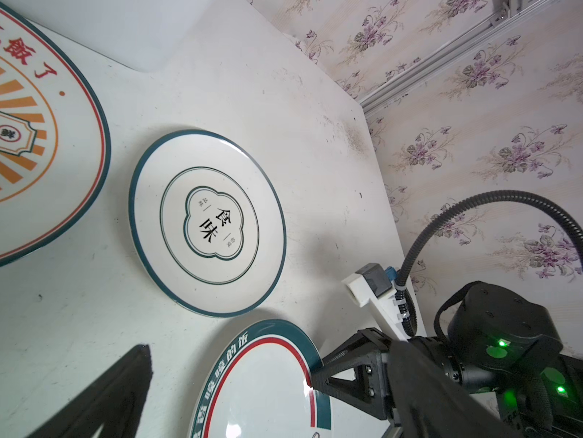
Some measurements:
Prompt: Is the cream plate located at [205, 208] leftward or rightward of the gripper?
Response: Left

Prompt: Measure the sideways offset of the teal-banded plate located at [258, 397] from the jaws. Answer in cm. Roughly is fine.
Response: Left by 1 cm

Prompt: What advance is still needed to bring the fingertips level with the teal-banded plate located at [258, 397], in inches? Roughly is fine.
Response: 3 in

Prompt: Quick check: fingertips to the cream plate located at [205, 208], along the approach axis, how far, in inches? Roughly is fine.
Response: 7 in

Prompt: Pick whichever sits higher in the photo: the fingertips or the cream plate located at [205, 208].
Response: The cream plate located at [205, 208]

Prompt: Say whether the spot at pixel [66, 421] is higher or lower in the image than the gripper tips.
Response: Lower

